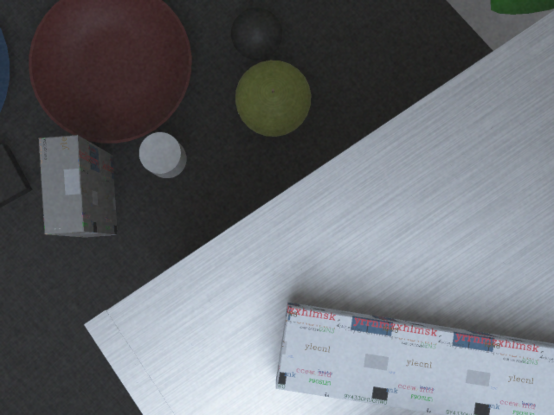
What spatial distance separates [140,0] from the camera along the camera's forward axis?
92.3 centimetres

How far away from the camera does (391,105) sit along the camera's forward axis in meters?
0.940

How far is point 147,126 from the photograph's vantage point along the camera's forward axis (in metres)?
0.913

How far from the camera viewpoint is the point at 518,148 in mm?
513

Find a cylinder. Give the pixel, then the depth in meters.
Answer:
(163, 155), 0.881 meters

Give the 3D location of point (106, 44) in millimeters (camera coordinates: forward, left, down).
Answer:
(940, 193, -185)

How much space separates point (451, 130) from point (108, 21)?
0.545m

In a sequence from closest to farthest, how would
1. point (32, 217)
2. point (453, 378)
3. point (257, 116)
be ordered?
point (453, 378), point (257, 116), point (32, 217)

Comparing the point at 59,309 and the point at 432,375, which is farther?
the point at 59,309

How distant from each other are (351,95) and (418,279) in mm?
464

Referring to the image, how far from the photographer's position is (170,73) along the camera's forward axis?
3.054 ft

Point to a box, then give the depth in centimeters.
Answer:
[77,188], 77.1 centimeters

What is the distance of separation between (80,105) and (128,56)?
0.254 ft

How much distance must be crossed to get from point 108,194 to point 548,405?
0.559 metres

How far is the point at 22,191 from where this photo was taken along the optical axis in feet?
3.000

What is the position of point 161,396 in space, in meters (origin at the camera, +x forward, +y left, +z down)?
(0.505, 0.070, 0.115)

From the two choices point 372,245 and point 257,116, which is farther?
point 257,116

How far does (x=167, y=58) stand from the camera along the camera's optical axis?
93.3 cm

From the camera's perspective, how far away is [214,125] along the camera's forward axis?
939mm
